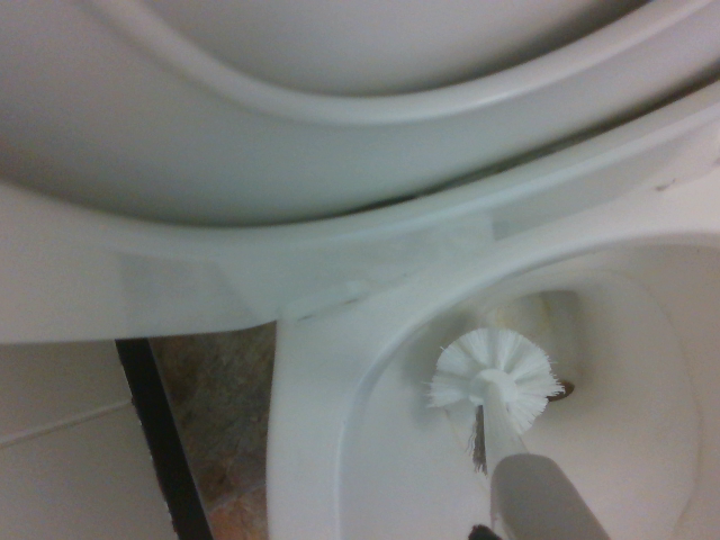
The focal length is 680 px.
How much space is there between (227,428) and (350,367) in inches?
15.31

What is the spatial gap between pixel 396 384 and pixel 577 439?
17.5 cm

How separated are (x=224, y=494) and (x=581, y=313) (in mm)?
374

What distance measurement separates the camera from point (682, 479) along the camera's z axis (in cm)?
45.9

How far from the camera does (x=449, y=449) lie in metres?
0.47

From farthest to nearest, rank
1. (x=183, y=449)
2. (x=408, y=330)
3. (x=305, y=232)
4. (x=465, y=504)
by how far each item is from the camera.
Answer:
(x=183, y=449) > (x=465, y=504) > (x=408, y=330) > (x=305, y=232)

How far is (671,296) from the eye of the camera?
0.45 metres

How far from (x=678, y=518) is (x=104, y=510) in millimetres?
402

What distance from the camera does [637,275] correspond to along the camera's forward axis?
17.95 inches

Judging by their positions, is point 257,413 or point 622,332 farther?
point 257,413

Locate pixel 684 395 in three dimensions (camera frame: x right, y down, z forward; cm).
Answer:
(21.8, 9.0, 46.5)

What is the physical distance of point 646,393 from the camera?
19.12 inches

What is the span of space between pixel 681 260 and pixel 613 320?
101mm

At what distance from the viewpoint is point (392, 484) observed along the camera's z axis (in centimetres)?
41.3

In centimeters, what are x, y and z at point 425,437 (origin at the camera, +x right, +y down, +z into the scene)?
(4.3, 11.6, 45.2)

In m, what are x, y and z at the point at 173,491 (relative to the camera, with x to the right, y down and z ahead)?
(-0.165, 0.203, 0.608)

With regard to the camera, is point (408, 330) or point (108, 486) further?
point (108, 486)

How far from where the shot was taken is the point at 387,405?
40.6cm

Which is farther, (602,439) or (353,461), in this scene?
(602,439)

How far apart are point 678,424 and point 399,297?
0.889ft

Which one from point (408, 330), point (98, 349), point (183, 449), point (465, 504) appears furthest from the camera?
point (183, 449)

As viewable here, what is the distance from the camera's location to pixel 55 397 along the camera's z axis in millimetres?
502

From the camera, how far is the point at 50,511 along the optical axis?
0.45 meters
